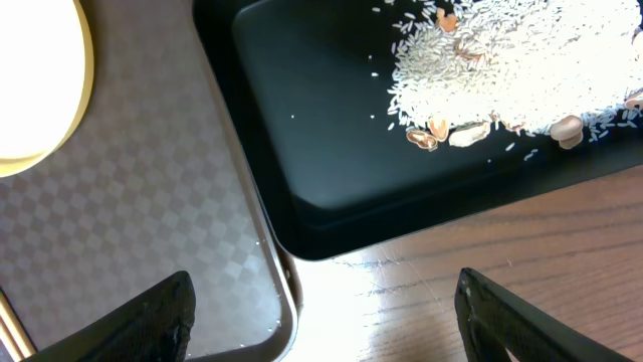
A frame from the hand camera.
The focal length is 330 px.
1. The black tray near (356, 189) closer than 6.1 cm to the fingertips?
no
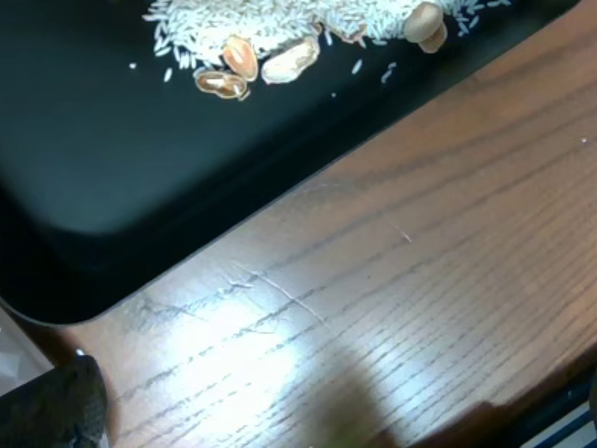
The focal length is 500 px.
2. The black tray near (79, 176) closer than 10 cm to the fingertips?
no
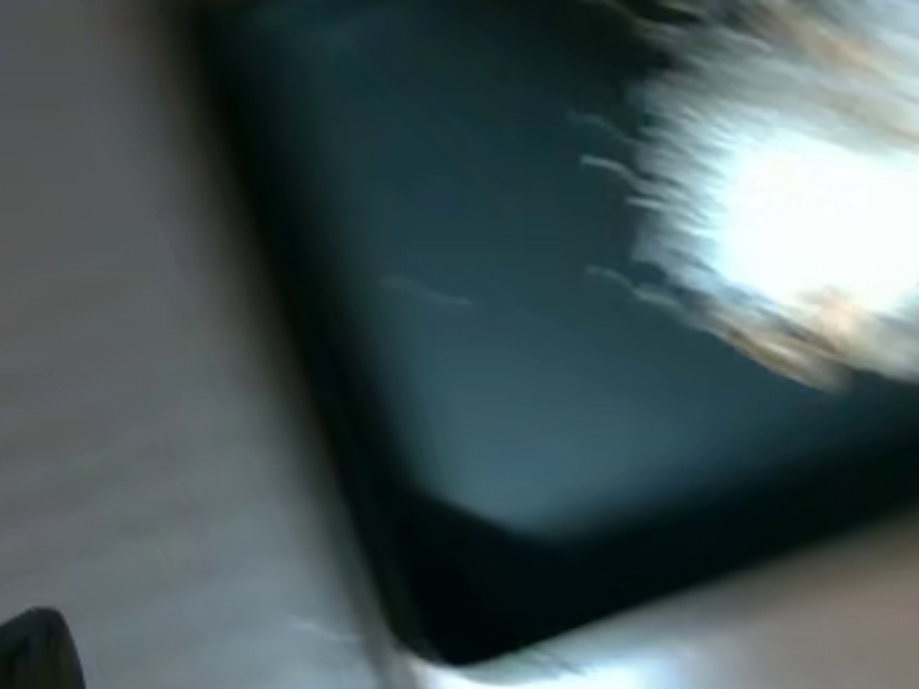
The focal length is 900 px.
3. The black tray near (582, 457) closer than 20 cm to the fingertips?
yes
